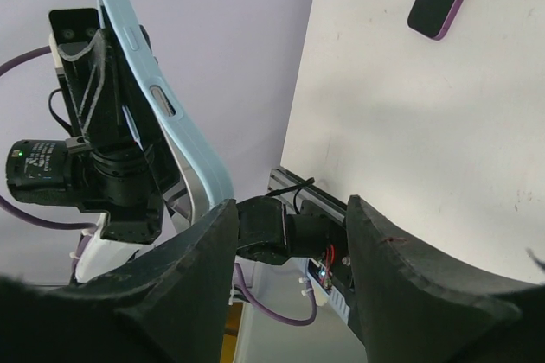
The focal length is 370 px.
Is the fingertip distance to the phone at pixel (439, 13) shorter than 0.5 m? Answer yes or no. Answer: Yes.
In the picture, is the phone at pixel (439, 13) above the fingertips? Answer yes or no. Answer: Yes.
